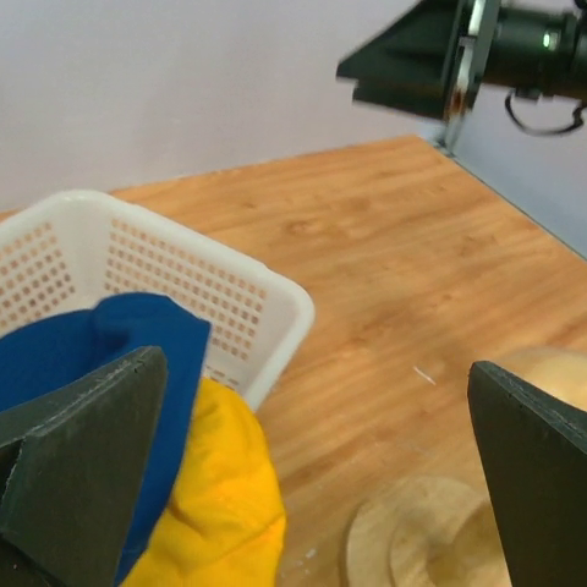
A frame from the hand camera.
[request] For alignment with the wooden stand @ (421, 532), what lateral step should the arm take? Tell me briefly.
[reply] 0.080 m to the right, roughly.
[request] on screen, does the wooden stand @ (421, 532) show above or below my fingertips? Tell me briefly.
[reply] In the image, the wooden stand @ (421, 532) is below the fingertips.
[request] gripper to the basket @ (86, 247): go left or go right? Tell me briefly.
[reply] left
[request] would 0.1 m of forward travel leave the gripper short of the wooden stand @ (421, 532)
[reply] no
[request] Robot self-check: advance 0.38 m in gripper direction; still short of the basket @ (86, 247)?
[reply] no
